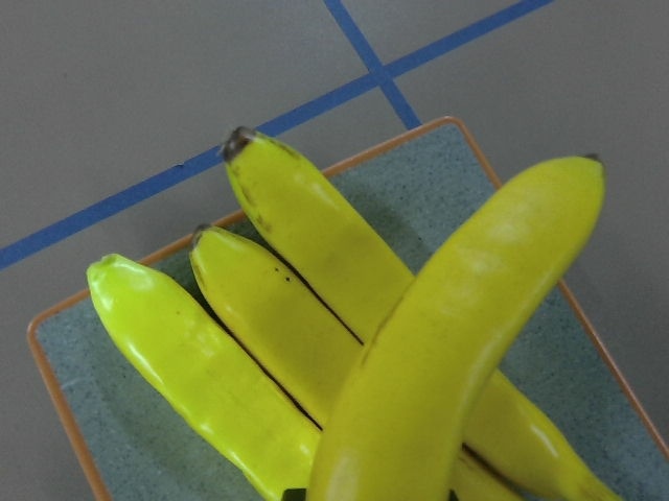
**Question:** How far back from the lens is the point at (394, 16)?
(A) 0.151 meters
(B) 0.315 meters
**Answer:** (B) 0.315 meters

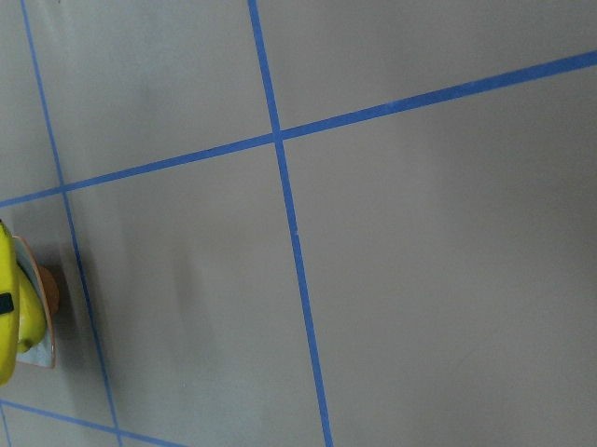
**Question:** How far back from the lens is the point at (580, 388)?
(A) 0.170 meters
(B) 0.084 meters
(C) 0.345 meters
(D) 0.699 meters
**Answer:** (C) 0.345 meters

